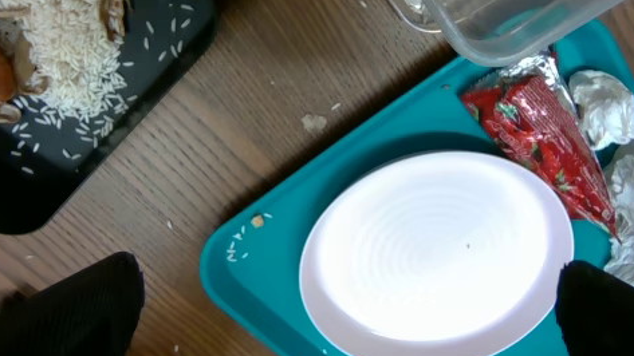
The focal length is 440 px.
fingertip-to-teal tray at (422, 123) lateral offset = Right: 4.5 cm.
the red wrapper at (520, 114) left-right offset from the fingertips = Right: 9.6 cm.
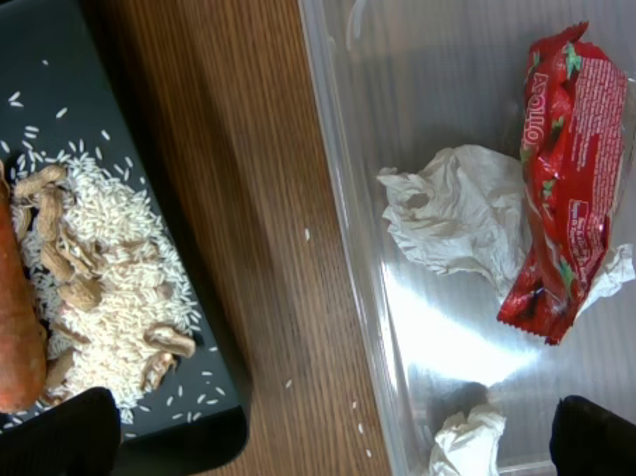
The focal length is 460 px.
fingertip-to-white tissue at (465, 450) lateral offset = Right: 6.8 cm.
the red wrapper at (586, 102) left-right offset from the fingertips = Right: 10.7 cm.
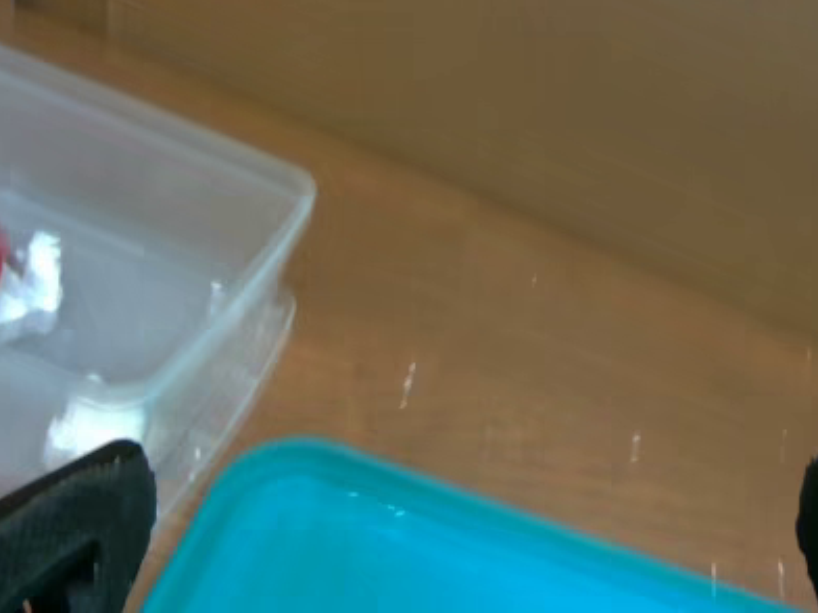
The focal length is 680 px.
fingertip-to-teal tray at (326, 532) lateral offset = Left: 7.7 cm.
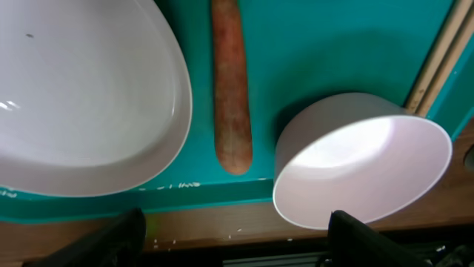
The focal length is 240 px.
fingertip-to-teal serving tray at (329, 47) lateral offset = Right: 5.9 cm.
